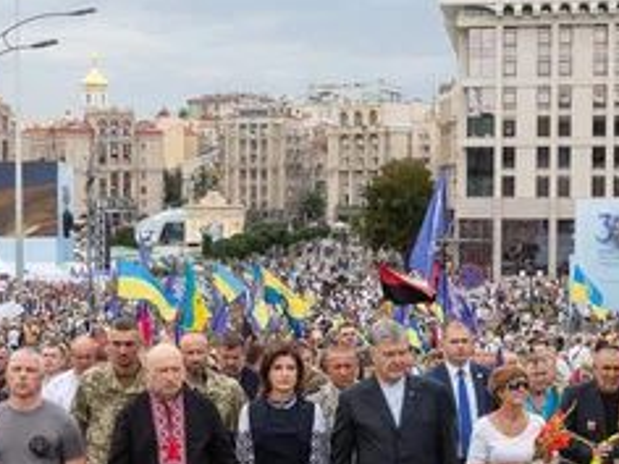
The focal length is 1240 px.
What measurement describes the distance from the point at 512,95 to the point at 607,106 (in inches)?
209

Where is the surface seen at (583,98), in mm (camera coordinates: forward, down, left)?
(70557, -7579, -15534)

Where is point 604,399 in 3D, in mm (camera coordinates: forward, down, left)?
(7015, 948, -1665)

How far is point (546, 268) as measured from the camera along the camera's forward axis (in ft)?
231

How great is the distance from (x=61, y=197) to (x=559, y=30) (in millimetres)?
29518

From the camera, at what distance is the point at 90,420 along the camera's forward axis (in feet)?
22.2

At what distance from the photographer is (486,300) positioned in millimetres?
42201

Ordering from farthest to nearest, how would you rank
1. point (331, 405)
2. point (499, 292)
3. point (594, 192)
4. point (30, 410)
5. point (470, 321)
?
point (594, 192), point (499, 292), point (470, 321), point (331, 405), point (30, 410)

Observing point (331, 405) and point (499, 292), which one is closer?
point (331, 405)

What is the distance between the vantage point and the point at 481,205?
72.1 metres

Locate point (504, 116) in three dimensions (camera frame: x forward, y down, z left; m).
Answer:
(71.47, -6.63, -11.23)

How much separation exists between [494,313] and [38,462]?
93.2 feet

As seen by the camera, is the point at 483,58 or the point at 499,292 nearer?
the point at 499,292

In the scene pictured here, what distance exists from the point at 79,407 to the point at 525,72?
66528 mm

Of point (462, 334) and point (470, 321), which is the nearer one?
point (462, 334)

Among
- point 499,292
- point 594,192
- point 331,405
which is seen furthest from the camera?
point 594,192

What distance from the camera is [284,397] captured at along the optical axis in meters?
6.27

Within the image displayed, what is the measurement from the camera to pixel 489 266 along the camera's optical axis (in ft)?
234

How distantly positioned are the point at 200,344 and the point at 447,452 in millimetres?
1986

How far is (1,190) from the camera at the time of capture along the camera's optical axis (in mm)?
68018

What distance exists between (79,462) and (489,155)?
67.1 m

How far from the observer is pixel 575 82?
2775 inches

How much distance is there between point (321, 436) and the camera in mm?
6334
